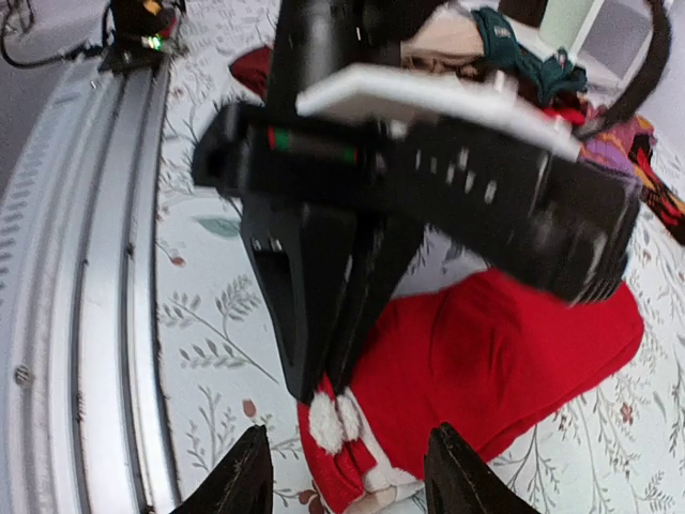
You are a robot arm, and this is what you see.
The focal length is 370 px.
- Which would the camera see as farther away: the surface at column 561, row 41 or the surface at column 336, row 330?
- the surface at column 561, row 41
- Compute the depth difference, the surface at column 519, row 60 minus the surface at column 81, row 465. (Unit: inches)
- 9 in
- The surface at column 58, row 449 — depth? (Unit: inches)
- 4 in
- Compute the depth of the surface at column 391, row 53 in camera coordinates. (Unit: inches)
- 5 in
